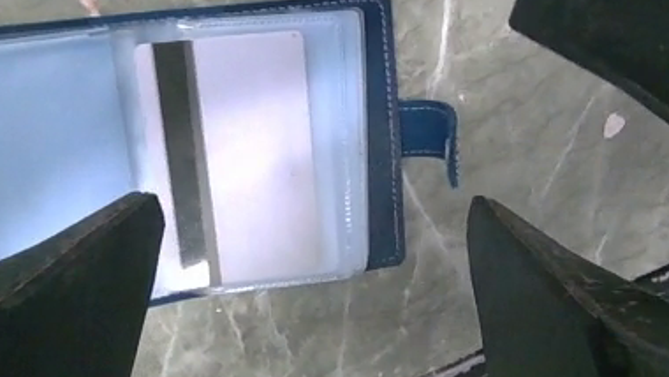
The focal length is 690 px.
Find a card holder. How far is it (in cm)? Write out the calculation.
Pixel: (257, 115)
Edges: (164, 10), (192, 293)
Size in the image = sqrt((192 - 164)**2 + (293 - 10)**2) = 284 px
Real size ~ 10.0 cm
Distance = focal length * real size / size in the image = 690 * 10.0 / 284 = 24.3 cm
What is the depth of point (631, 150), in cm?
28.6
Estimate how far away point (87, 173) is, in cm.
22.9
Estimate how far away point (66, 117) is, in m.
0.224
